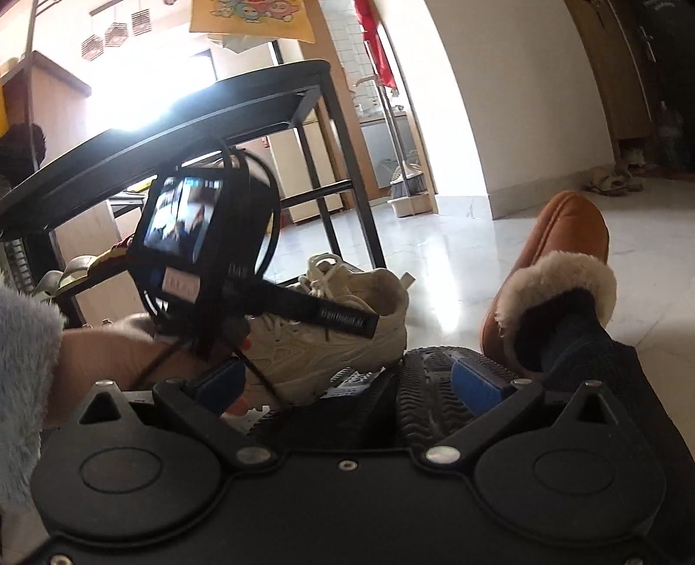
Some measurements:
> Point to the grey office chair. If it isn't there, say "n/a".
n/a
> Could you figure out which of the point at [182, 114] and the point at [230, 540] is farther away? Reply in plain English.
Comparing the point at [182, 114] with the point at [230, 540], the object at greater depth is the point at [182, 114].
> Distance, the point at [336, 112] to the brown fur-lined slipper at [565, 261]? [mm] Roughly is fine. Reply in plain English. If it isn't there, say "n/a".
In the real scene, the point at [336, 112] and the brown fur-lined slipper at [565, 261] are separated by 415 mm, point to point.
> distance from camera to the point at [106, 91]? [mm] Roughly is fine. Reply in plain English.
The range from the camera to the point at [106, 91] is 2198 mm.
